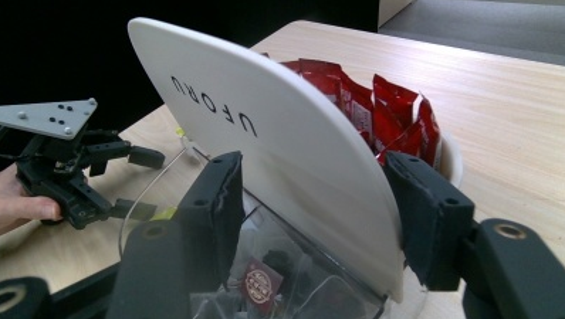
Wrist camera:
Query: Along the viewing direction, how far away is the surface at (481, 38) (cm)? No need to be exact. Reply in plain English.
Result: That's 138 cm.
Query: Determine whether the surface at (247, 245) or the surface at (135, 99) is closer to the camera. Reply in plain English.
Result: the surface at (247, 245)
Query: the depth at the surface at (415, 108) (cm)? No need to be exact. Reply in plain English.
Result: That's 14 cm.
Query: i need the depth for the surface at (510, 63)
Report lengths in cm. No need to be exact. Reply in plain English.
Result: Its depth is about 37 cm.
